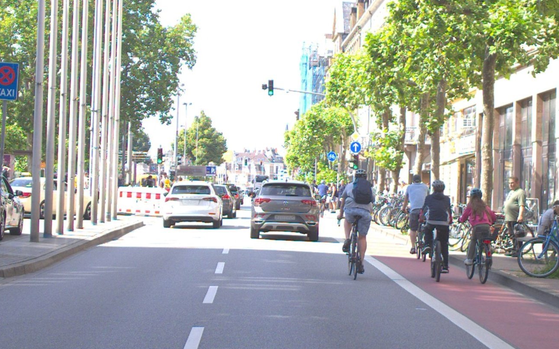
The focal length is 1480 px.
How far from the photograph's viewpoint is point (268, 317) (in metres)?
16.7

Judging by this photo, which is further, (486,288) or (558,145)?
(558,145)

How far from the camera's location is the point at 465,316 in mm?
17892

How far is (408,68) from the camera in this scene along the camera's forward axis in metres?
41.2

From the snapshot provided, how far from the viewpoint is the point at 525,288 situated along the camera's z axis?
23221 millimetres

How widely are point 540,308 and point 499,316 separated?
1997 mm

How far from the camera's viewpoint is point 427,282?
24159 millimetres

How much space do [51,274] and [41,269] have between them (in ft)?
1.54

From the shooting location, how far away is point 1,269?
2235 cm

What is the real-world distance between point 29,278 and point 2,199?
773 cm

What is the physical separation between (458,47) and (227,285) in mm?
15667

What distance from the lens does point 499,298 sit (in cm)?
2147

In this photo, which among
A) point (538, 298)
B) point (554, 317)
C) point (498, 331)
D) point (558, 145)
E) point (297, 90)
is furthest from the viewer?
point (297, 90)

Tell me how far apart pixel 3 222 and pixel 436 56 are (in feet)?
37.4

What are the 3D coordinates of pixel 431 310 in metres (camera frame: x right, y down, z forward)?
(1.89, 1.69, 18.34)

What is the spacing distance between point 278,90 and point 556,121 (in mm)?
28101

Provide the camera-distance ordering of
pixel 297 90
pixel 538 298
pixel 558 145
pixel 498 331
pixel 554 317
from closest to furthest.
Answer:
pixel 498 331, pixel 554 317, pixel 538 298, pixel 558 145, pixel 297 90

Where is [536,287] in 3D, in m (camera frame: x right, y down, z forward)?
(3.90, 1.71, 22.37)

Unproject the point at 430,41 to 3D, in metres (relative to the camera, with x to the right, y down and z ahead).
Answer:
(3.45, -3.00, 33.72)

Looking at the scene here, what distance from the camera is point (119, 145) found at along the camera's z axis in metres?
44.0

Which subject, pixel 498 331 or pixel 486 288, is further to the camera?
pixel 486 288

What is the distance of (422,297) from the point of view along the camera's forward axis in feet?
68.2

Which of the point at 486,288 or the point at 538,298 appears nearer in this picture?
the point at 538,298
